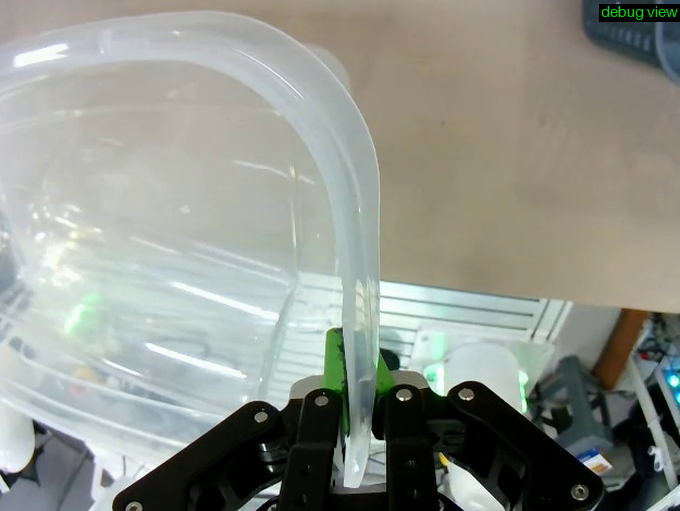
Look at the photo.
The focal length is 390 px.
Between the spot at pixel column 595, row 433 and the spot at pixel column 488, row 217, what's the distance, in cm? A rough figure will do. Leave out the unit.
149
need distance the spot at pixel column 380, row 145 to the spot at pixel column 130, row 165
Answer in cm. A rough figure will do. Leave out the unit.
23
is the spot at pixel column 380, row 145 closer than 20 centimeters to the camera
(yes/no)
no
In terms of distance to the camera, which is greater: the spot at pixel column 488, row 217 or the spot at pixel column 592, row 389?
spot at pixel column 592, row 389
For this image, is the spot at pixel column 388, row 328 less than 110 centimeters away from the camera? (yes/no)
yes
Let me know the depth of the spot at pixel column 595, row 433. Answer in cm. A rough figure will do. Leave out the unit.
125
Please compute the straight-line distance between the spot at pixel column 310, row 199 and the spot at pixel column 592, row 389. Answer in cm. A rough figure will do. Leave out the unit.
179
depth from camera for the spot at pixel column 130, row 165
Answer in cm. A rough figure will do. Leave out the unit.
32
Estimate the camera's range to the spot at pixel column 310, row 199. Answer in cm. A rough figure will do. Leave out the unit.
33
